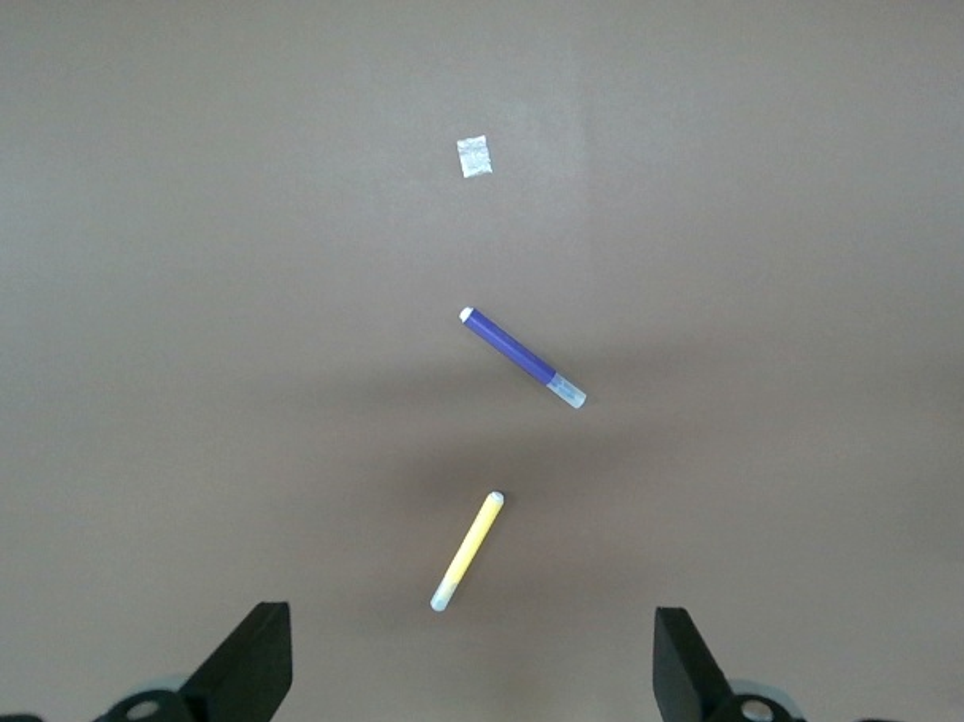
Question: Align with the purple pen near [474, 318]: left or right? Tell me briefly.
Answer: My answer: left.

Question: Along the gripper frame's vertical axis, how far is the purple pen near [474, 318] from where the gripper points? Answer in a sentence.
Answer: Move 9.0 cm up.

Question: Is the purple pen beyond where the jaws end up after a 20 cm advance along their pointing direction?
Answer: yes

